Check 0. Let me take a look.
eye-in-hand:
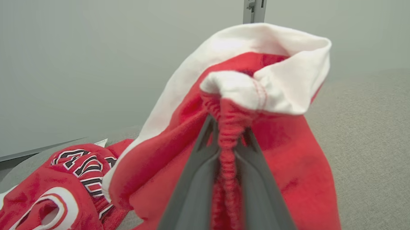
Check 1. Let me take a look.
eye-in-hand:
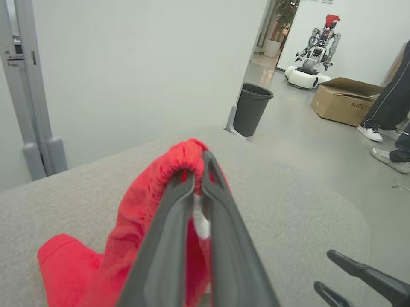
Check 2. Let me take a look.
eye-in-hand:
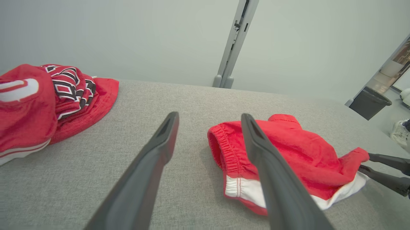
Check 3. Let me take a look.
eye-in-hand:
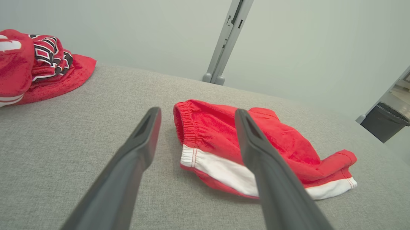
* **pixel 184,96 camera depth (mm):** 387
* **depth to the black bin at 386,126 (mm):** 1147
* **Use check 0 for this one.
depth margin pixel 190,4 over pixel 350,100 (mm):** 160
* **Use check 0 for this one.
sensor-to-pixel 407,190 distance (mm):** 307
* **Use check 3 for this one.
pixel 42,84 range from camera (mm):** 256
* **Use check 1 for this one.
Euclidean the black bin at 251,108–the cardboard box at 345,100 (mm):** 1322
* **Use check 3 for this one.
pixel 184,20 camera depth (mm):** 702
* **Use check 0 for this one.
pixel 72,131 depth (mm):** 811
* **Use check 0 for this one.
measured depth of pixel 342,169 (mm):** 340
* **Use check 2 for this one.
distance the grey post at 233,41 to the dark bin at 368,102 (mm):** 1109
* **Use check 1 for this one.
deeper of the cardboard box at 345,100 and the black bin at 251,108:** cardboard box
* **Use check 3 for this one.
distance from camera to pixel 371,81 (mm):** 1022
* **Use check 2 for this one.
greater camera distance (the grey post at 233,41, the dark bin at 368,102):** dark bin
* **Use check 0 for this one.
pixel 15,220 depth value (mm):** 268
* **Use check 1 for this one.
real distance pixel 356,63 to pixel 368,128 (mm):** 1786
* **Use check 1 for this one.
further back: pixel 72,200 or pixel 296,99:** pixel 296,99
